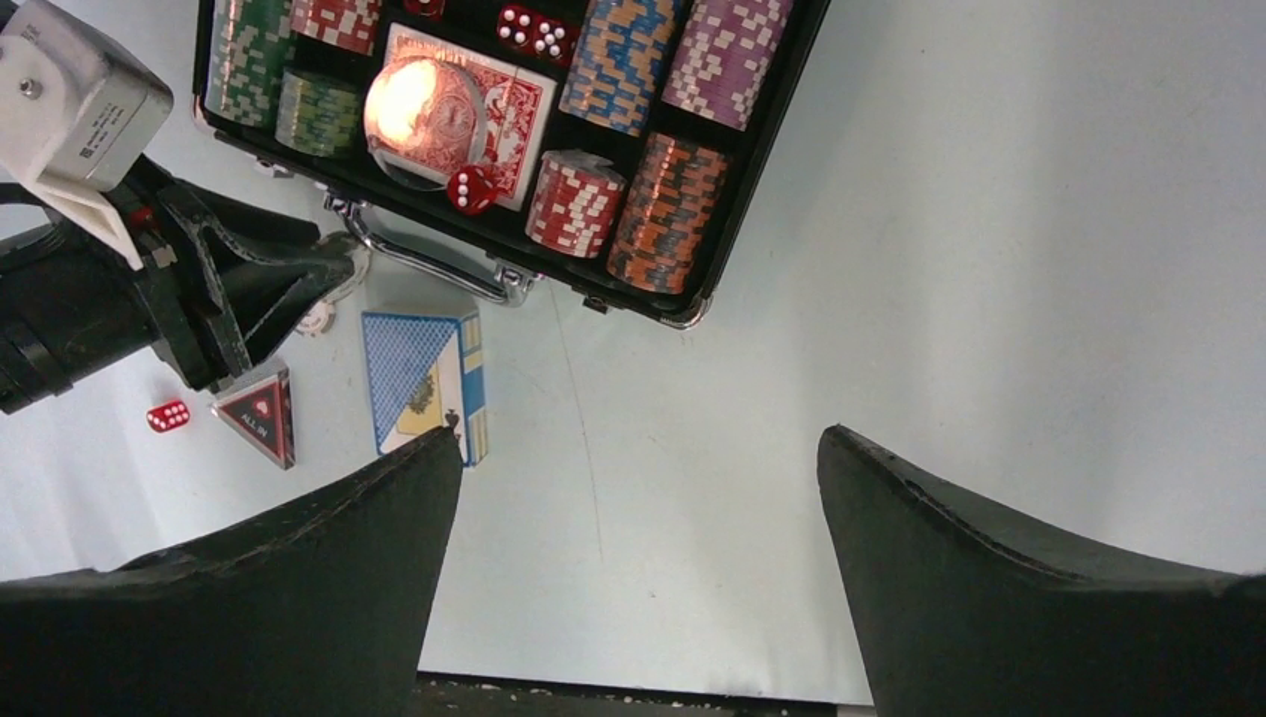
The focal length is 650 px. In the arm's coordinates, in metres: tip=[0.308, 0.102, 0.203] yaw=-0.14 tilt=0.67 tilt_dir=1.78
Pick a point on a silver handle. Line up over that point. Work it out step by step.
Silver handle: pixel (503, 290)
Spot straight below the gripper: (742, 299)
Error right in the image ≈ -0.131 m
Error up in the image ≈ 0.003 m
Image right, in the arm's axes = (cos(yaw), sin(yaw)) = (cos(-0.14), sin(-0.14)) = (0.990, -0.140)
Image up, in the arm's axes = (-sin(yaw), cos(yaw)) = (0.140, 0.990)
Move = error right · image right + error up · image up = -0.131 · (0.990, -0.140) + 0.003 · (0.140, 0.990) = (-0.129, 0.021) m
Goal = tip + move = (0.308, 0.102) + (-0.129, 0.021) = (0.179, 0.123) m
Length of the move = √((-0.129)² + 0.021²) = 0.131 m
Lined up to begin with (within 0.02 m)? 0.131 ≥ 0.02, so no
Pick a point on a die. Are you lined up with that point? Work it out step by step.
Die: pixel (169, 417)
Spot straight below the gripper: (742, 299)
Error right in the image ≈ -0.387 m
Error up in the image ≈ -0.090 m
Image right, in the arm's axes = (cos(yaw), sin(yaw)) = (cos(-0.14), sin(-0.14)) = (0.990, -0.140)
Image up, in the arm's axes = (-sin(yaw), cos(yaw)) = (0.140, 0.990)
Move = error right · image right + error up · image up = -0.387 · (0.990, -0.140) + (-0.090) · (0.140, 0.990) = (-0.396, -0.035) m
Goal = tip + move = (0.308, 0.102) + (-0.396, -0.035) = (-0.088, 0.067) m
Length of the move = √((-0.396)² + (-0.035)²) = 0.398 m
Lined up (within 0.02 m)? 0.398 ≥ 0.02, so no
